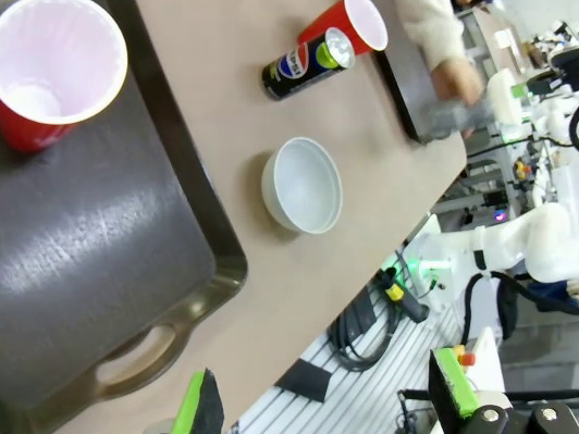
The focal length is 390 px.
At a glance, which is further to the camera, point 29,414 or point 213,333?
point 213,333

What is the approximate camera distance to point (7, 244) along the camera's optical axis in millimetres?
253

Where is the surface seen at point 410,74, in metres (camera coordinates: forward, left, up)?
(0.776, -0.257, 0.303)

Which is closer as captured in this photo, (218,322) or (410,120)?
(218,322)

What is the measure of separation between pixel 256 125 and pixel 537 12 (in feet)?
10.585

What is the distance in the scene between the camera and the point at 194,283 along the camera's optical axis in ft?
1.303

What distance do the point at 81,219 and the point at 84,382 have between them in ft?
0.465

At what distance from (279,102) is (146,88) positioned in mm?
202

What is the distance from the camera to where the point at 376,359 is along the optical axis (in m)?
0.790

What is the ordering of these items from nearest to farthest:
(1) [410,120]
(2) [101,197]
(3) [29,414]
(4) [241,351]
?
(3) [29,414] → (2) [101,197] → (4) [241,351] → (1) [410,120]

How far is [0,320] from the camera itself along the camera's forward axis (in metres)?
0.239

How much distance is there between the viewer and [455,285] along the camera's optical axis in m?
0.946

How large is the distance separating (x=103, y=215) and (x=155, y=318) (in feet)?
0.355

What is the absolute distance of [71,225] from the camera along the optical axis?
0.988ft

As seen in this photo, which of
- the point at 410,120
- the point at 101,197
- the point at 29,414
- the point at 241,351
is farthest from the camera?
the point at 410,120

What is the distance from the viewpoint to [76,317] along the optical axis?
29.3cm

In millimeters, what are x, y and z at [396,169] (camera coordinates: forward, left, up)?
(706, -197, 88)

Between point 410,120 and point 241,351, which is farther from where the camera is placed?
point 410,120

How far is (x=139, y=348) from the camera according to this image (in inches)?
13.32

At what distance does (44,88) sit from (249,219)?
0.874 ft

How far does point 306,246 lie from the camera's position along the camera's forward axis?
51.7 centimetres

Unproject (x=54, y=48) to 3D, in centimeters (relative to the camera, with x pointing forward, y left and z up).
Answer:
(23.3, 17.0, 12.2)

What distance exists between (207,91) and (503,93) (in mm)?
528
